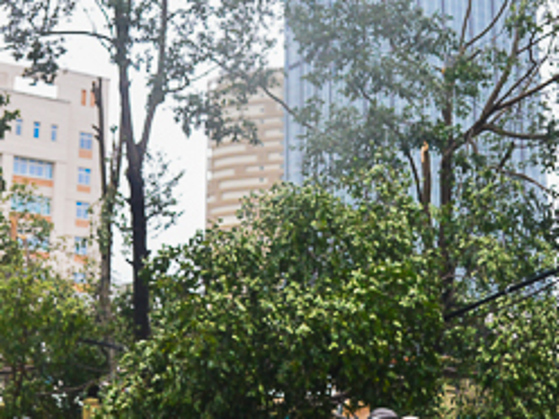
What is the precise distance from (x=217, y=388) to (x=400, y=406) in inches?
90.2

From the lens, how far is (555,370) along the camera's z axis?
49.9 ft

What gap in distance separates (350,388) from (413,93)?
10.3 m

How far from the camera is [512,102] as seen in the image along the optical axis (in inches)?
904

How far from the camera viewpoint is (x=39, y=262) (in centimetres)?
2774

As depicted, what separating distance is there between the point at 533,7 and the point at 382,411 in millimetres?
14720

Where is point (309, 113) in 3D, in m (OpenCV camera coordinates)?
(0.67, -2.11, 23.52)

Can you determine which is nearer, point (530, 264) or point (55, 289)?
point (530, 264)

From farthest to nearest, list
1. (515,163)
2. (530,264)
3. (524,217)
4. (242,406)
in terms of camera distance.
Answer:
(515,163), (524,217), (530,264), (242,406)

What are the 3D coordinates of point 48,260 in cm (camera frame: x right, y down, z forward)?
(-609, 132, 2847)

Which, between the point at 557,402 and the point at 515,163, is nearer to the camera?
the point at 557,402

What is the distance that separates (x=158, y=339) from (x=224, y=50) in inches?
461

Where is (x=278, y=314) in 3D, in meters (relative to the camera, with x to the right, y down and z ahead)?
(-0.01, 1.25, 12.98)

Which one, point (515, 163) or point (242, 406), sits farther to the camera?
point (515, 163)

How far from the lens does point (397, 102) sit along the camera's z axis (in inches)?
983

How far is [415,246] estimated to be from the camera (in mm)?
15866

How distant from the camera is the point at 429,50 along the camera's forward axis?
22649mm

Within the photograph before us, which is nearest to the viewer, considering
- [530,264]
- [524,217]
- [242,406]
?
[242,406]

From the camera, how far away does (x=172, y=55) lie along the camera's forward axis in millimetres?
24055

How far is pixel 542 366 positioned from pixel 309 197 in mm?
4012

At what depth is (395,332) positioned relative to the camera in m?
13.1

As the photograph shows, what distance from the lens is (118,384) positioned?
48.1ft

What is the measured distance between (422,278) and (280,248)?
6.25 feet
